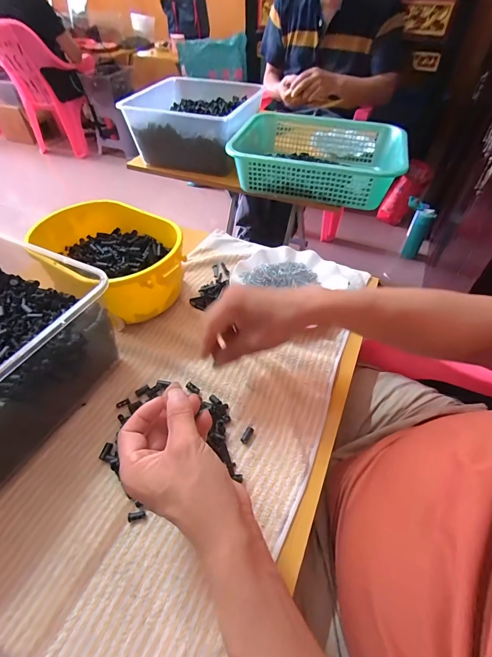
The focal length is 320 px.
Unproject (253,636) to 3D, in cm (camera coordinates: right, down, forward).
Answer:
(0.4, 19.0, 19.9)

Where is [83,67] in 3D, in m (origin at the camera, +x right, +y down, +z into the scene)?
(-1.026, -1.645, 2.033)

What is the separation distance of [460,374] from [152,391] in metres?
0.435

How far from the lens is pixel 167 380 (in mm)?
424

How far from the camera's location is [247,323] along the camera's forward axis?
1.083ft

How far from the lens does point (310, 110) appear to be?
125.1 cm

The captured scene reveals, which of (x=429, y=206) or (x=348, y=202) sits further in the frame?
(x=429, y=206)

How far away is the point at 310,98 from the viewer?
1.154 m

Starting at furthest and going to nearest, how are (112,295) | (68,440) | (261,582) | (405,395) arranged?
(405,395) → (112,295) → (68,440) → (261,582)

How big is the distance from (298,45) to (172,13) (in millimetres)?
1373

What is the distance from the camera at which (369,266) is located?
1401 millimetres

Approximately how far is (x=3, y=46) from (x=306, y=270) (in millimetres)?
2292

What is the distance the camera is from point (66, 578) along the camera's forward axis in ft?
0.965

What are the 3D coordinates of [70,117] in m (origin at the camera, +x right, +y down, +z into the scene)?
(-1.140, -1.368, 2.087)

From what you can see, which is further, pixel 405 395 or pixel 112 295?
pixel 405 395

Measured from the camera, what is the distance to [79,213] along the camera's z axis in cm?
52.6

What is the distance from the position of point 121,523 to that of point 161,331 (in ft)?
0.808

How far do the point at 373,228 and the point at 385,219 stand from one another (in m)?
0.070

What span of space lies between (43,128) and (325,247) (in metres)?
2.081

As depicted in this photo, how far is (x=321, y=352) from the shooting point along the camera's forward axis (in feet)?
1.490

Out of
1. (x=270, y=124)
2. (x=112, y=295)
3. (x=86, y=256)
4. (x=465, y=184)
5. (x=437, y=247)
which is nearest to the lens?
(x=112, y=295)

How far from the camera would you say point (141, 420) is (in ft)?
0.934

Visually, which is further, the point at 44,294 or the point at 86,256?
the point at 86,256
